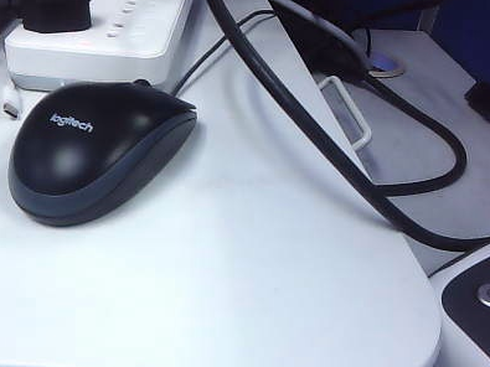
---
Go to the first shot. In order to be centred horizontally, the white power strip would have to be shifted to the right.
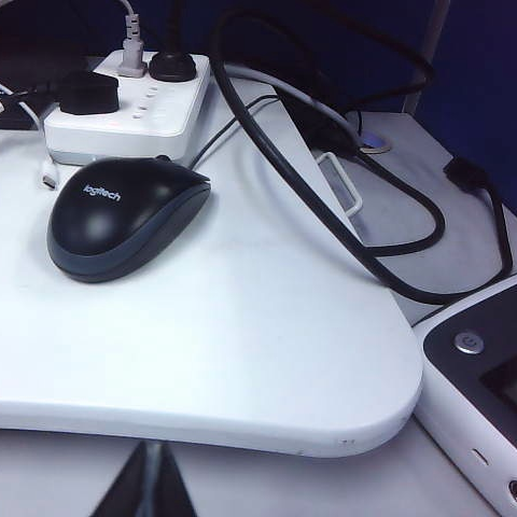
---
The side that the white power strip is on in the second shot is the left.
